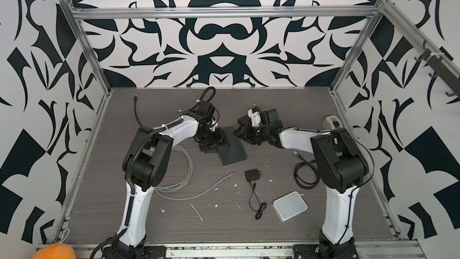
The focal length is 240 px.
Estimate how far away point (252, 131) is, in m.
0.927
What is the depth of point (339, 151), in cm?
61.1
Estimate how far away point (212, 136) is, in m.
0.892
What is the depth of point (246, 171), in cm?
93.0
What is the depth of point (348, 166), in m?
0.553
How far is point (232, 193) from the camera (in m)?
0.898
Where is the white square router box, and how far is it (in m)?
(291, 204), 0.858 m
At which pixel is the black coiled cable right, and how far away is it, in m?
(305, 186), 0.907 m
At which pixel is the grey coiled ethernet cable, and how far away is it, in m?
(183, 192), 0.899 m
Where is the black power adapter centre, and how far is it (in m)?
(252, 175), 0.923 m
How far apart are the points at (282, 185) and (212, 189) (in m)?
0.269
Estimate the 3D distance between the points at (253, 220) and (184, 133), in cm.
40.7
